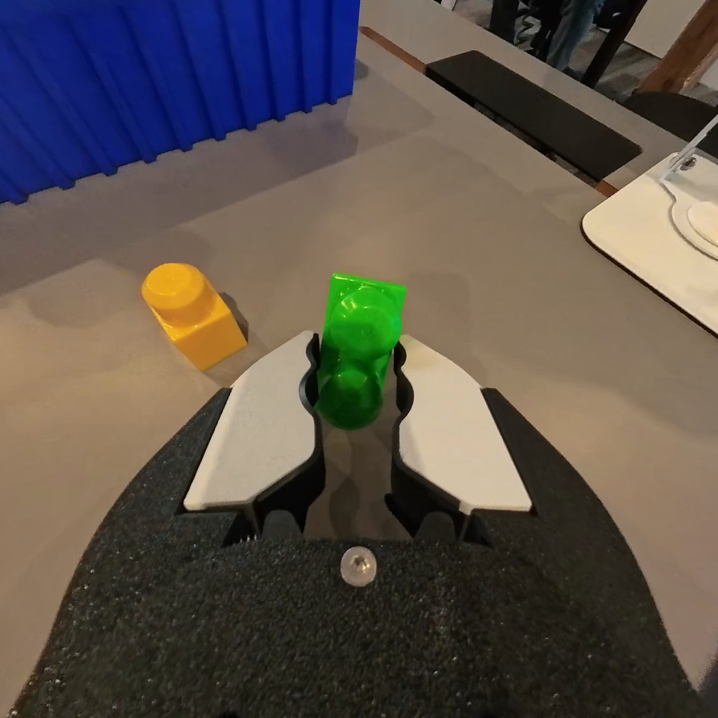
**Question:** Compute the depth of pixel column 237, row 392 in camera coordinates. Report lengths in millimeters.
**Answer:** Estimated at 91 millimeters.

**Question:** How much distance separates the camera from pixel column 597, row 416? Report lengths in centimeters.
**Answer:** 18.9 centimeters or so.

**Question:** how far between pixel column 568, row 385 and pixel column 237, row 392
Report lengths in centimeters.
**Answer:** Close to 20.4 centimeters.

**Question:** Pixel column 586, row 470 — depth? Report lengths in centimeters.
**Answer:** Approximately 17.4 centimeters.

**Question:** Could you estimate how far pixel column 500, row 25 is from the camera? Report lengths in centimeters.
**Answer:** The camera is 161.8 centimeters from pixel column 500, row 25.

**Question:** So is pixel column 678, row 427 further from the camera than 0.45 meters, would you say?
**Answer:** no

